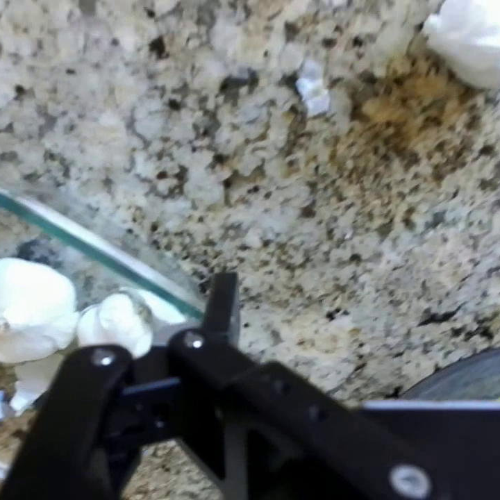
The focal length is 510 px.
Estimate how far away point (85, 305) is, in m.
0.320
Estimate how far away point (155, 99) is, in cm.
26.6
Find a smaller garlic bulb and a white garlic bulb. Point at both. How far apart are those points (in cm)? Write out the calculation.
Smaller garlic bulb: pixel (116, 320), depth ~ 28.6 cm
White garlic bulb: pixel (17, 317), depth ~ 26.3 cm
Gap across the image ~ 4.3 cm
Depth gap = 28.6 - 26.3 = 2.3 cm
Total distance = sqrt(gap across the image**2 + depth gap**2) = sqrt(4.3**2 + 2.3**2) = 4.9 cm
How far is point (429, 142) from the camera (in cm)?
29.7
